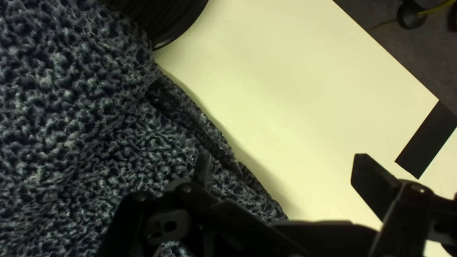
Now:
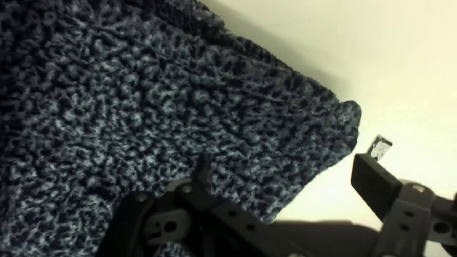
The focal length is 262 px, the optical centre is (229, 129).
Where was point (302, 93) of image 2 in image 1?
[269, 213]
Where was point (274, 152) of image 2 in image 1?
hidden
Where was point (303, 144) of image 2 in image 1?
hidden
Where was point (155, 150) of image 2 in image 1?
hidden
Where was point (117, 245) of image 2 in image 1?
on the gripper
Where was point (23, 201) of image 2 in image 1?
[48, 232]
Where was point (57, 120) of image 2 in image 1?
[101, 180]
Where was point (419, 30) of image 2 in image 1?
[345, 189]
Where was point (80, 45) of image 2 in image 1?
[140, 139]
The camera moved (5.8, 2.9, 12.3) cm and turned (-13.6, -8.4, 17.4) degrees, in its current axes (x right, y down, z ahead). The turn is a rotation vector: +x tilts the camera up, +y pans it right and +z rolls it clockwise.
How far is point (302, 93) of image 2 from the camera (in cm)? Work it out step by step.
Same point in image 1: (269, 213)
Lens distortion: small
Without the rotation = (269, 213) rotated by (13.6, 8.4, -17.4) degrees = (321, 130)
Parallax in y = 130 - 93 = 37 px
Pixels from centre = 130 - 129 = 1 px
Depth = (focal length * move down - pixels from centre * move ahead) / parallax = (262 * 2.9 - 1 * 12.3) / 37 = (759.8 - 12.3) / 37 = 747.5 / 37 = 20.2 cm
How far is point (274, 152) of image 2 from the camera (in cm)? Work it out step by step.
Same point in image 1: hidden, so can't triangulate
Depth by eye ~ 22.6 cm
